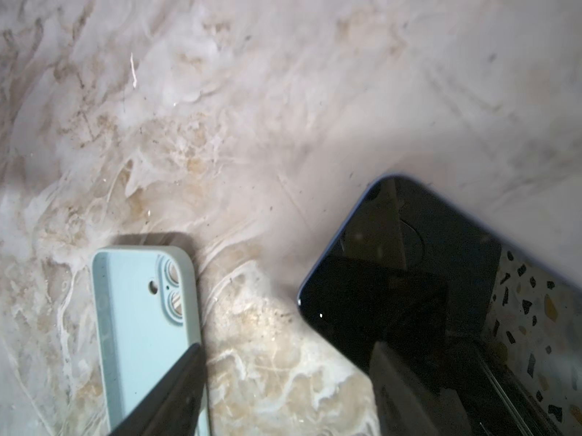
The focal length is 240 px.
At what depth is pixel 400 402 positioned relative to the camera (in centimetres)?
7.2

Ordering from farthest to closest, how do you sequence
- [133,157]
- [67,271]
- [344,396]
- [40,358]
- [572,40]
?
[40,358], [67,271], [133,157], [344,396], [572,40]

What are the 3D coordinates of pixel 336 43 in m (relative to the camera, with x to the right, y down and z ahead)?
(0.019, -0.069, 0.103)

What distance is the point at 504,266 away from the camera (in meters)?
0.089

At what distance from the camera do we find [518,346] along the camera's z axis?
8.7 centimetres

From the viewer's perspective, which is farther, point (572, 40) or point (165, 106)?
point (165, 106)

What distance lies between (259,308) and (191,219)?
59 millimetres

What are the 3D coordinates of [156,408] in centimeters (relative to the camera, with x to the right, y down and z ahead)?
(-3.5, 4.6, 6.4)

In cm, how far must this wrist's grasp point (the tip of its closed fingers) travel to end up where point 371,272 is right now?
4.6

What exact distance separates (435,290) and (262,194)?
83 millimetres

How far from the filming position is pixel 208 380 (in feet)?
0.463

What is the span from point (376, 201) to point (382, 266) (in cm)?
2.5

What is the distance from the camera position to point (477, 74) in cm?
8.9

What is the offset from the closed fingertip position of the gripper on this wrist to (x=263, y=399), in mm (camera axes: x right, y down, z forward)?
(-13, 40, 36)

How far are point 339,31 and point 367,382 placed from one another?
0.144 m

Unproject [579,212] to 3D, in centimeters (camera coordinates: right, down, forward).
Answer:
(9.7, -0.2, 8.3)

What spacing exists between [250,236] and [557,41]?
133 mm

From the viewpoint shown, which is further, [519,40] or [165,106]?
[165,106]

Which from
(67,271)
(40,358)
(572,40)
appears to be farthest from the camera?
(40,358)

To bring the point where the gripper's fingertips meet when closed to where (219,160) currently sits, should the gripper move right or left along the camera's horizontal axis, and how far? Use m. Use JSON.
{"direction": "left", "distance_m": 0.035}

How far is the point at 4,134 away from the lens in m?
0.184

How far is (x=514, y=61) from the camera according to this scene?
0.085m

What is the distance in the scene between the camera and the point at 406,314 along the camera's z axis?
99 millimetres

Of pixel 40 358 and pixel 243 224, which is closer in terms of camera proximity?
pixel 243 224

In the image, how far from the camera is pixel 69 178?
16.4cm

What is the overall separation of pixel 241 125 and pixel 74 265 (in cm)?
15.6

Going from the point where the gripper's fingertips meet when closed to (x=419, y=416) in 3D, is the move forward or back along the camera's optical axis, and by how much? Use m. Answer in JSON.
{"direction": "back", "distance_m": 0.032}
